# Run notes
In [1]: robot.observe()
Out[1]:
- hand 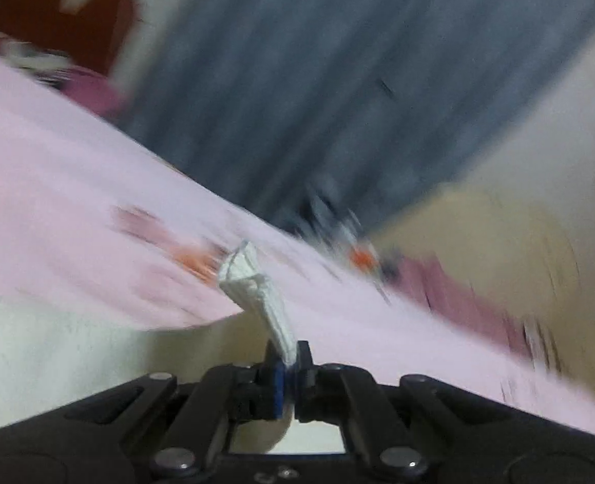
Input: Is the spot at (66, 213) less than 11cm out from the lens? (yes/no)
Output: no
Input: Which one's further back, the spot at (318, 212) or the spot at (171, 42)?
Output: the spot at (318, 212)
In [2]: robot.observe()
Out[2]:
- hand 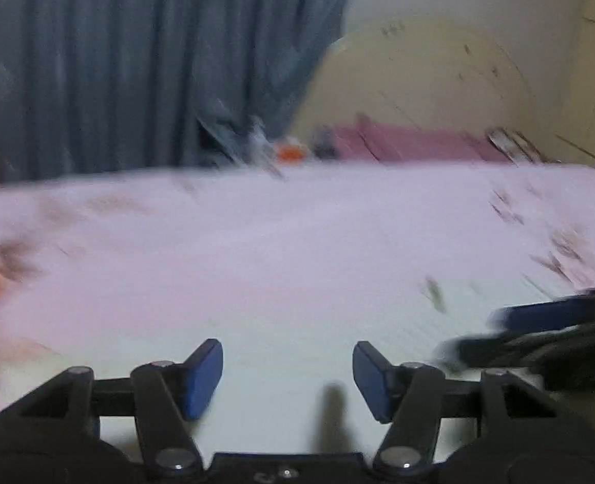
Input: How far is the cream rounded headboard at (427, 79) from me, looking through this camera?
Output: 161cm
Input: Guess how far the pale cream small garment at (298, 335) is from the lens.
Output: 22cm
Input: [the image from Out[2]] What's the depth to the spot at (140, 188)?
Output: 34cm
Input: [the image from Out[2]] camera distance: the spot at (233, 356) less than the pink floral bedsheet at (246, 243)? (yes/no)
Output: yes
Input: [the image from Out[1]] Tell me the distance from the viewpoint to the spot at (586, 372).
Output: 206cm
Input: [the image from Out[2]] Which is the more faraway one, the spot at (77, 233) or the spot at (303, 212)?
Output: the spot at (303, 212)
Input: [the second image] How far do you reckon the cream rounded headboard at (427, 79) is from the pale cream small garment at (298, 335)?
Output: 172cm
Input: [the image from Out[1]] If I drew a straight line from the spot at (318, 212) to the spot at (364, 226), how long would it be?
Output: 21cm
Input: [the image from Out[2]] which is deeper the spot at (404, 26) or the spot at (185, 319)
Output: the spot at (404, 26)
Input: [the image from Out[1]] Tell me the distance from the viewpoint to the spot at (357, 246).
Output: 158cm
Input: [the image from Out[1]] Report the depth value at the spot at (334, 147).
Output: 146cm
